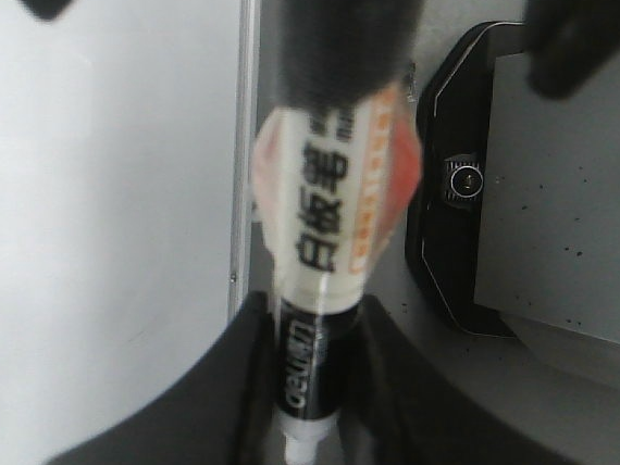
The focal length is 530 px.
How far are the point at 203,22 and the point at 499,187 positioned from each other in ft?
1.858

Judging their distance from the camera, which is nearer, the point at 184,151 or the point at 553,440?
the point at 184,151

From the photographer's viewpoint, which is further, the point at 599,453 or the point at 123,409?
the point at 599,453

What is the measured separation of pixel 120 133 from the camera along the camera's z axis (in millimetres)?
280

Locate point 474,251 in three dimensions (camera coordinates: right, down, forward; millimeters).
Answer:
(263, 30, 851)

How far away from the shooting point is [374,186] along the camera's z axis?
0.078 m

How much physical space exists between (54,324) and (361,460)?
0.219m

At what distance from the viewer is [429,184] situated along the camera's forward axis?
36.42 inches

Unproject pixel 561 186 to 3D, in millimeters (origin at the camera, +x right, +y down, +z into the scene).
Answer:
(295, -54, 625)

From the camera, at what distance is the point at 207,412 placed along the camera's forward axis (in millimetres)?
74

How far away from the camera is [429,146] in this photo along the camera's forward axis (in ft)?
2.979

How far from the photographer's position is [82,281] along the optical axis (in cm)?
27.4

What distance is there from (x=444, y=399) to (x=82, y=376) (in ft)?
0.808

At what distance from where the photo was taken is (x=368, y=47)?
0.062m

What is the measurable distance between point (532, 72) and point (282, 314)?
69.9 cm

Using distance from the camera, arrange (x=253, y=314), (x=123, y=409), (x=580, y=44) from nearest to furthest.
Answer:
(x=580, y=44) → (x=253, y=314) → (x=123, y=409)

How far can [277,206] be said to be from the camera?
0.275 feet

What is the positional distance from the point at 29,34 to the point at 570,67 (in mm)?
239

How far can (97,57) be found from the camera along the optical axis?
264 mm

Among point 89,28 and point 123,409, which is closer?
point 89,28

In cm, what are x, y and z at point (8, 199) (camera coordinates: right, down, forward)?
(-13.4, -1.5, 24.0)

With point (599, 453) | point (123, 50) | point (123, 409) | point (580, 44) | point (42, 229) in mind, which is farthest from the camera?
point (599, 453)

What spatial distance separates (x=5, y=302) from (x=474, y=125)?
760 millimetres
